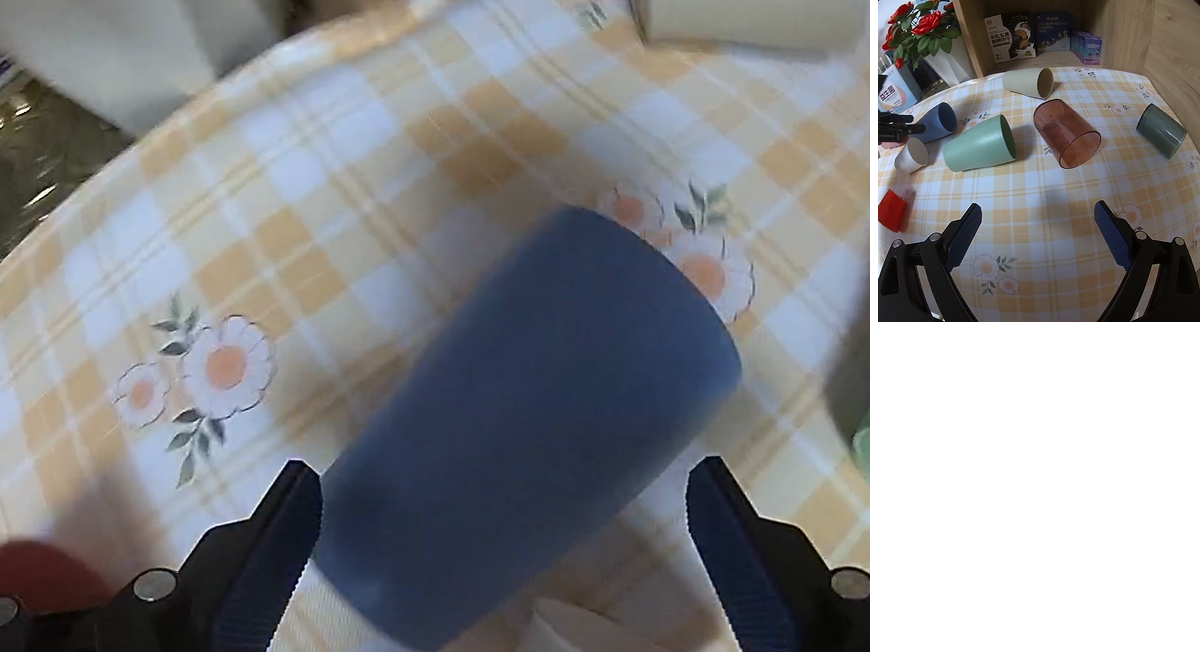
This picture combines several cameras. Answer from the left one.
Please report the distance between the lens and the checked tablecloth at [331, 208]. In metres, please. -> 0.222 m
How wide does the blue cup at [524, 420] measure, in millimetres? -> 60 mm
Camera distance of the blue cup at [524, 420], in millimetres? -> 123 mm
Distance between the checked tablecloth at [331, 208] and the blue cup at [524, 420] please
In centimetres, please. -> 13.6 cm
